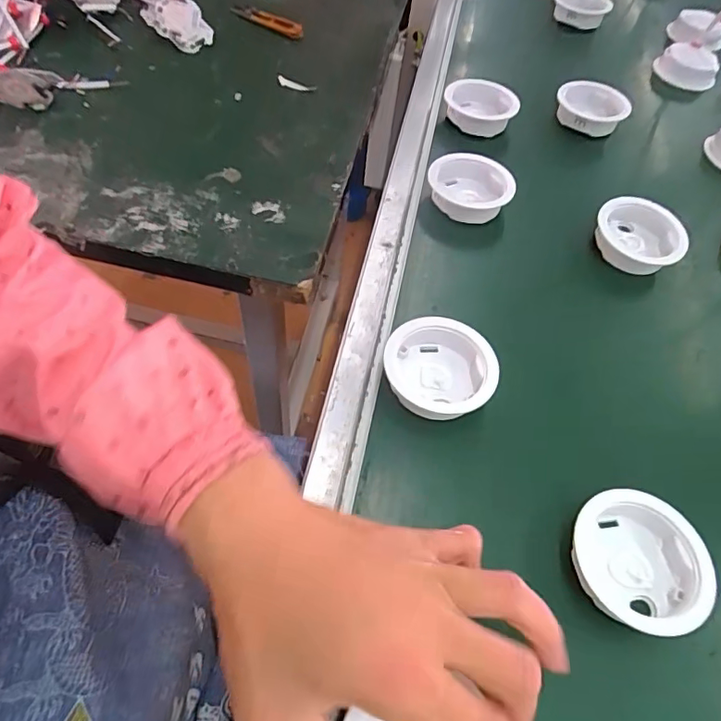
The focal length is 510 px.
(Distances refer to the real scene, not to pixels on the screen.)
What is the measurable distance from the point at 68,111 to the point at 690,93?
2.274ft

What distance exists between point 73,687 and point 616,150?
655mm

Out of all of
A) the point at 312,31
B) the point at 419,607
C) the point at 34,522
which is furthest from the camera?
the point at 312,31

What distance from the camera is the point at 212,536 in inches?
7.83

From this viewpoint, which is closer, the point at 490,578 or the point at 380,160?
the point at 490,578

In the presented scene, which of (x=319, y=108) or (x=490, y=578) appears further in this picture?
(x=319, y=108)

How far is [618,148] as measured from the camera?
557mm

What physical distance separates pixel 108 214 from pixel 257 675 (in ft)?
1.252

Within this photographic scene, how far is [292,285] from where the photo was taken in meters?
0.421

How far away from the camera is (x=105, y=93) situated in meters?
0.511

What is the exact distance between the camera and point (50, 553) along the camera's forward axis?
1.035 ft

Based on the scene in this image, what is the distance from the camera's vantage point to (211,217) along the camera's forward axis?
0.446 m

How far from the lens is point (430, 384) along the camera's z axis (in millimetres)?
341

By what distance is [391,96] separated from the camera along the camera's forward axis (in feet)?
2.499

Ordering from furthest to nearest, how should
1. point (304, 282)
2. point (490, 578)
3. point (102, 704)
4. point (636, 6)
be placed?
point (636, 6), point (304, 282), point (102, 704), point (490, 578)

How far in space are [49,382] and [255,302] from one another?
0.322 m

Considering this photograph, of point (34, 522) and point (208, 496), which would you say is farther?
point (34, 522)

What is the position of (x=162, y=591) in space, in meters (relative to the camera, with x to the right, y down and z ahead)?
(-0.140, 0.163, 0.369)

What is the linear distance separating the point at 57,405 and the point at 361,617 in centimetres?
16.6

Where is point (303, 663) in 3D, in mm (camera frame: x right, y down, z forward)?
(-21, 110, 190)

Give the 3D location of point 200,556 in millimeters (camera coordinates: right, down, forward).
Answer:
(-61, 74, 198)

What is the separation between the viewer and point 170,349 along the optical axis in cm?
24.0

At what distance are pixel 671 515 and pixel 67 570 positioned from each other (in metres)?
0.352
